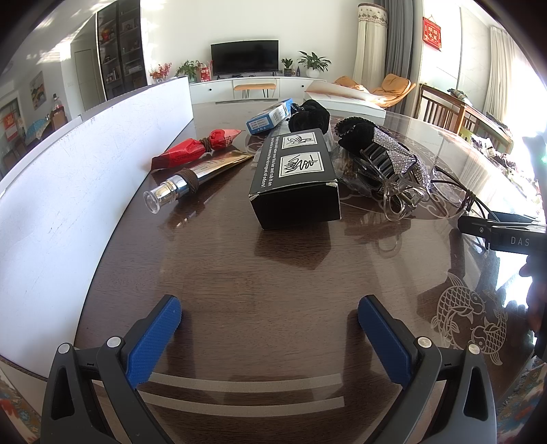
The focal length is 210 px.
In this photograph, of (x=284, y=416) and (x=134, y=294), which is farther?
(x=134, y=294)

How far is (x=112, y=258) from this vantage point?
5.45 inches

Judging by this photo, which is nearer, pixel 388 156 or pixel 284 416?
pixel 284 416

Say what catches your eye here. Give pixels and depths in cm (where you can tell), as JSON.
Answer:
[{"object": "white board", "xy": [85, 164]}, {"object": "silver-capped tube", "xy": [212, 169], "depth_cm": 19.2}, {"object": "blue-and-white carton", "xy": [270, 116], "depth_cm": 26.3}, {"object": "red packet", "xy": [195, 149], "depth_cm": 22.5}, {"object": "black box", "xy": [294, 181], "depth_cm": 12.8}]

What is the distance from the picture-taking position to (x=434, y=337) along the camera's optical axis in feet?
0.307

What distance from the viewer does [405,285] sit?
122 mm

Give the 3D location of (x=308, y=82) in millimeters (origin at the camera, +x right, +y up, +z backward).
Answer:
(525, 2008, -2171)

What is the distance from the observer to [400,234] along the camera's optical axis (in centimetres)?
15.4

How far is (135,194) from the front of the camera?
0.197m

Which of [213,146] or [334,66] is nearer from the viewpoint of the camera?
[213,146]

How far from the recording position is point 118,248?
14.6 centimetres

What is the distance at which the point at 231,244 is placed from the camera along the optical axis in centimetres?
14.9

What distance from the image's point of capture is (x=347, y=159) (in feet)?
0.611

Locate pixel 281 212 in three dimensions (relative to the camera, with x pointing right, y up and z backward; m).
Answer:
(0.009, 0.016, -0.141)

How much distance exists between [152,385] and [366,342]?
122mm

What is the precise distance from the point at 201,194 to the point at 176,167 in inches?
3.13

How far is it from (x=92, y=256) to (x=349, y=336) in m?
0.192

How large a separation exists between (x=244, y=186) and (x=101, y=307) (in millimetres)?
164
